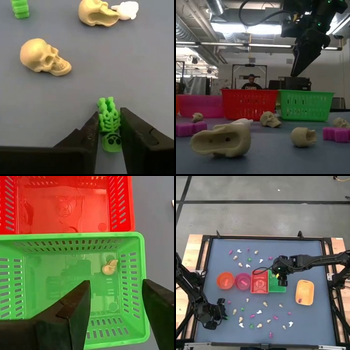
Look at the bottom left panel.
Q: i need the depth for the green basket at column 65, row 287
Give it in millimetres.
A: Roughly 208 mm
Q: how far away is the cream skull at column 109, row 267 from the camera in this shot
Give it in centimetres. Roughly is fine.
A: Roughly 20 cm
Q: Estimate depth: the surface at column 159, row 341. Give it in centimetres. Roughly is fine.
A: Roughly 8 cm
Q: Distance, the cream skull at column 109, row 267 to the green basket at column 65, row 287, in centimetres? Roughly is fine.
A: Roughly 6 cm
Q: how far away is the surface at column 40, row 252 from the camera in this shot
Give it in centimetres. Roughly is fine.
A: Roughly 20 cm
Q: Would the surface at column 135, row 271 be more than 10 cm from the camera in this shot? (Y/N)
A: Y
